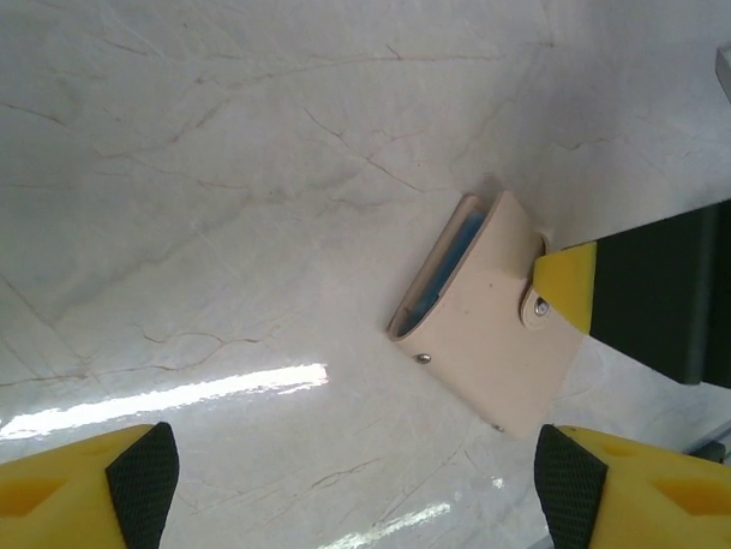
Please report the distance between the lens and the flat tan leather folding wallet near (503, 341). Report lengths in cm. 21.0 cm.
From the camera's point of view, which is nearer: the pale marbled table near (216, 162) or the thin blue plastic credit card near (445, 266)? The pale marbled table.
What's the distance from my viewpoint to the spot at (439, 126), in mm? 190 mm.
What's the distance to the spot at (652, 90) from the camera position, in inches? 11.4 in.
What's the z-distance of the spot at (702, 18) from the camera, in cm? 31.2 cm.
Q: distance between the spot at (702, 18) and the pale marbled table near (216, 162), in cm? 34.3 cm.
